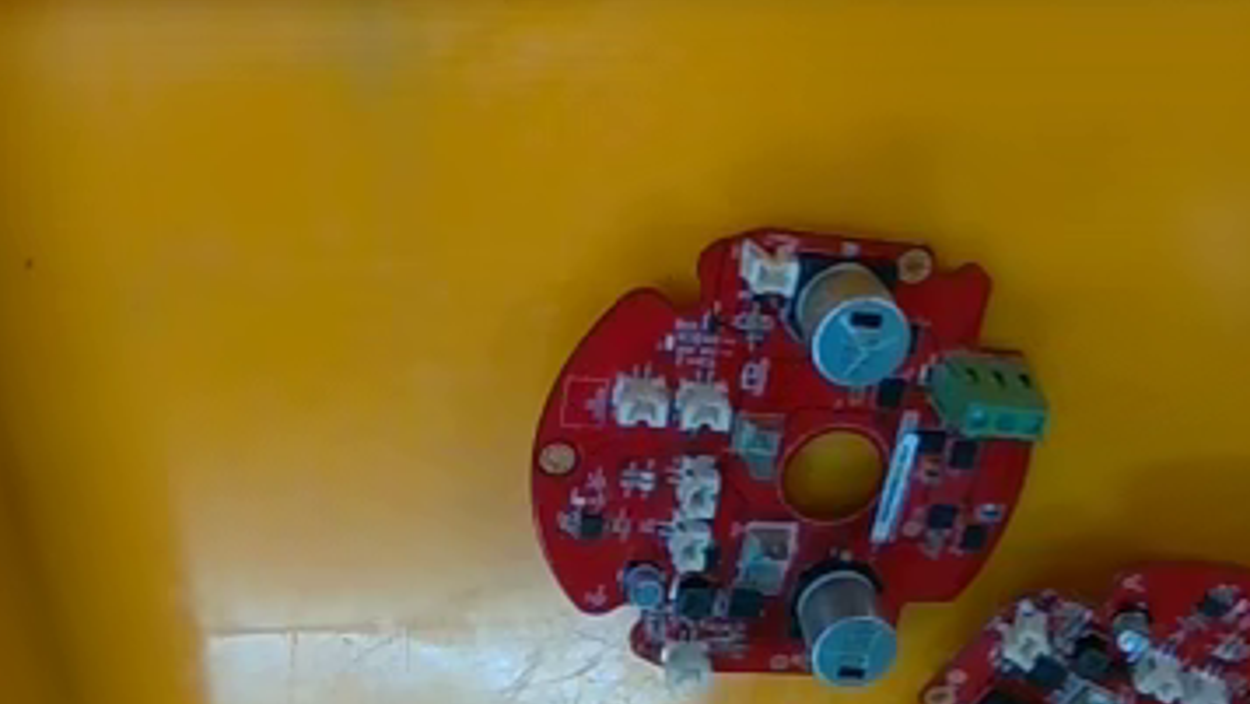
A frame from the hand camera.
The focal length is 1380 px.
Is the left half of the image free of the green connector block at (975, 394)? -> Yes.
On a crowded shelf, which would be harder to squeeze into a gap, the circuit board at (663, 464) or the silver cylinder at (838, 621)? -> The circuit board.
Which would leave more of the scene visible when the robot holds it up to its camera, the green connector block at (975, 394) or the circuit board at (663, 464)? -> The green connector block.
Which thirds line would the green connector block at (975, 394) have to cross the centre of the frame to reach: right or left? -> Left.
